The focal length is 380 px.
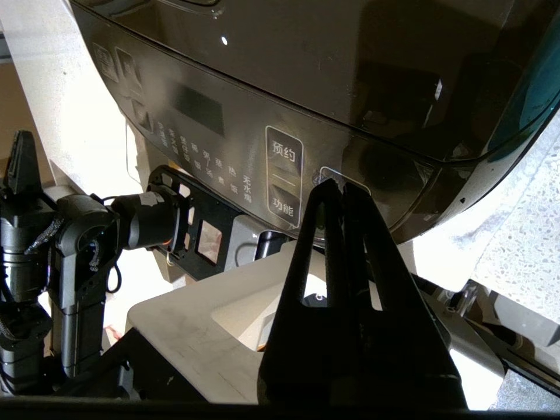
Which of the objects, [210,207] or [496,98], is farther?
[210,207]

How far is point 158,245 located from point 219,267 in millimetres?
115

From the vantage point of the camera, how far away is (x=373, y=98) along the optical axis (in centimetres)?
10.7

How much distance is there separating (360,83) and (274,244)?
1.253ft

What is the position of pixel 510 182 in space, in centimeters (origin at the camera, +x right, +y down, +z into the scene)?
(17.8, -2.1, 27.7)

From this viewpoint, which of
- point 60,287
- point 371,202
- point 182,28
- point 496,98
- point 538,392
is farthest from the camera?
point 60,287

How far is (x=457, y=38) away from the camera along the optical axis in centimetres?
8.7

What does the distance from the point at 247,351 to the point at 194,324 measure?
0.153 feet

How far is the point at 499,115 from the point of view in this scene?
92 mm

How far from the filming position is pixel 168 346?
0.265m

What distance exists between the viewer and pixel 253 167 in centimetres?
16.6

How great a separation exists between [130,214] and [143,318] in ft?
0.966

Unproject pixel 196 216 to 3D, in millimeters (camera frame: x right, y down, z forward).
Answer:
(-128, 9, 588)

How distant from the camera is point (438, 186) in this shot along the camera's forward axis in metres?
0.111

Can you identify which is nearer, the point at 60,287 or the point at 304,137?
the point at 304,137

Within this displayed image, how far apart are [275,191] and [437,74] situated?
8.6 centimetres

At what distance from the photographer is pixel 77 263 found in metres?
0.506

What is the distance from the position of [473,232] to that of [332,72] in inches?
10.22

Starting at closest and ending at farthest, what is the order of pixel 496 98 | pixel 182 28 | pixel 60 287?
pixel 496 98
pixel 182 28
pixel 60 287

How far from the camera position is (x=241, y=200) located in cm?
18.8

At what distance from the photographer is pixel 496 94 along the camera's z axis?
9.0 cm

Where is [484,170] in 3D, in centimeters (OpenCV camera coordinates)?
(6.2, -1.2, 11.0)

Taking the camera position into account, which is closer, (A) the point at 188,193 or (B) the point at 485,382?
(B) the point at 485,382
